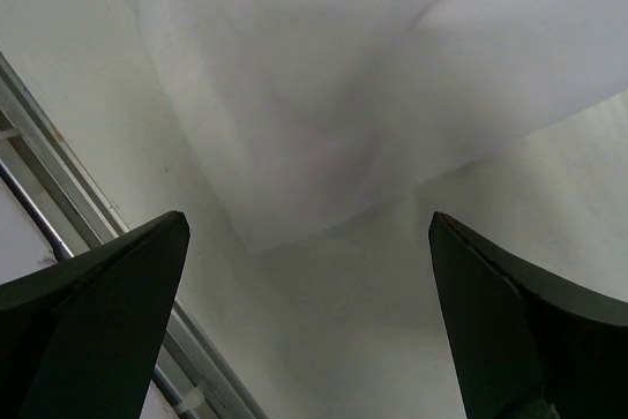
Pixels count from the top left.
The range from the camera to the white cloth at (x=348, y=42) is 155 mm.
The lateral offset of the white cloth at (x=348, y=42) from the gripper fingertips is 13 mm to the right.
